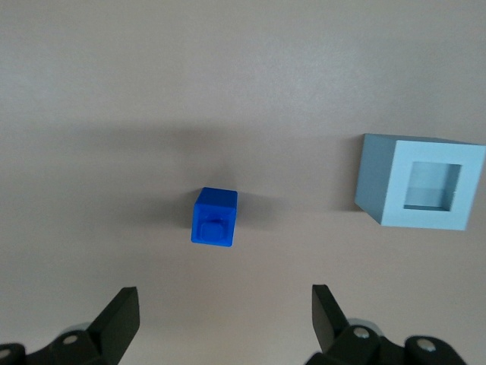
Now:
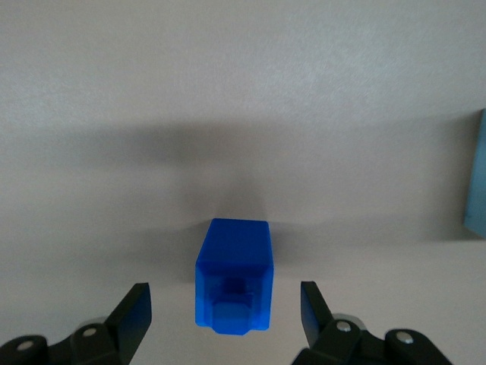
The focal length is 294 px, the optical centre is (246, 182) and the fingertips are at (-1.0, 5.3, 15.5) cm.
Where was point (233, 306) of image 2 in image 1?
[213, 226]
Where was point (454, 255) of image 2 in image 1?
[348, 220]
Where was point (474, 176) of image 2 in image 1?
[361, 173]
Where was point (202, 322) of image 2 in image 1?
[195, 238]
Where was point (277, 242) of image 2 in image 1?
[241, 204]
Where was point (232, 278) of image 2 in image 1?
[213, 214]
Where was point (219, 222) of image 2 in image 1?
[207, 188]
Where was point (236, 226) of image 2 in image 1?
[217, 192]
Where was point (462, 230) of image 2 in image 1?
[353, 204]
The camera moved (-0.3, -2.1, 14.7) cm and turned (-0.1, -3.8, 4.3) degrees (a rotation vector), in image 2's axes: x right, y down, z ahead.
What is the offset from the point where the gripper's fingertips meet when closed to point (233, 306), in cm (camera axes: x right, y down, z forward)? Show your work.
In image 1: (213, 226)
Lens distortion: small
Corrected for the turn = (213, 226) rotated by (0.1, 3.8, -4.3) degrees = (236, 227)
Shift in y = 227 - 306 = -79 px
Pixels from centre = 227 - 182 = 45 px
Depth = (focal length * move down - pixels from centre * move ahead) / shift = (294 * (-2.1) - 45 * 14.7) / (-79) = (-617.4 - 661.5) / (-79) = -1278.9 / (-79) = 16.2 cm
Right of the camera = (x - centre x) * depth / focal length = (233 - 246) * 16.2 / 294 = -0.7 cm
Down from the camera = (y - centre y) * depth / focal length = (306 - 182) * 16.2 / 294 = 6.8 cm
From the fingertips = (right, down, depth) - fingertips = (-0.7, 6.8, 16.2) - (-1.0, 5.3, 15.5) = (0.3, 1.5, 0.7) cm
Between the fingers? maybe
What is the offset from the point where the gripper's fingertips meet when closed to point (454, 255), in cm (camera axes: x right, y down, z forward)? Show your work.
In image 1: (348, 220)
Lens distortion: small
Corrected for the turn = (348, 220) rotated by (0.1, 3.8, -4.3) degrees = (373, 212)
Shift in x = 373 - 454 = -81 px
Pixels from centre = 373 - 246 = 127 px
Depth = (focal length * move right - pixels from centre * move ahead) / shift = (294 * (-0.3) - 127 * 14.7) / (-81) = (-88.2 - 1866.9) / (-81) = -1955.1 / (-81) = 24.1 cm
Right of the camera ≈ 17.3 cm
Down from the camera ≈ 6.1 cm
From the fingertips = (right, down, depth) - fingertips = (17.3, 6.1, 24.1) - (-1.0, 5.3, 15.5) = (18.3, 0.8, 8.6) cm
Between the fingers? no
